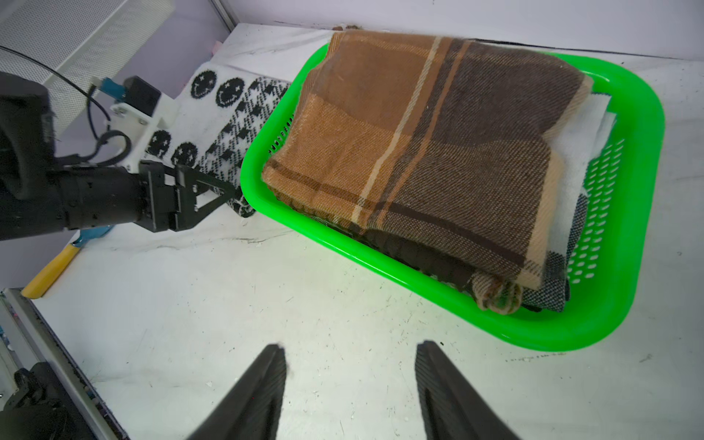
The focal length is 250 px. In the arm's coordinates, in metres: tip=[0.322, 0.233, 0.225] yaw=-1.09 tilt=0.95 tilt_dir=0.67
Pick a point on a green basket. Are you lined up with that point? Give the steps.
Green basket: at (619, 184)
Spot straight below the gripper: (394, 352)
Offset right in the image: about 0.199 m
Offset up in the image: about 0.117 m
Image right, in the arm's axes = (cos(yaw), sin(yaw)) = (cos(-1.09), sin(-1.09)) = (0.462, -0.887)
Image up, in the arm's axes = (-sin(yaw), cos(yaw)) = (0.887, 0.462)
Move = offset right * image right + offset up * image up = 0.199 * (0.462, -0.887) + 0.117 * (0.887, 0.462) = (0.196, -0.122) m
Target = tip + move = (0.322, 0.233) + (0.196, -0.122) = (0.518, 0.111) m
Length of the move = sqrt(0.196^2 + (-0.122)^2) = 0.231 m
Lined up (within 0.02 m)? 0.231 >= 0.02, so no
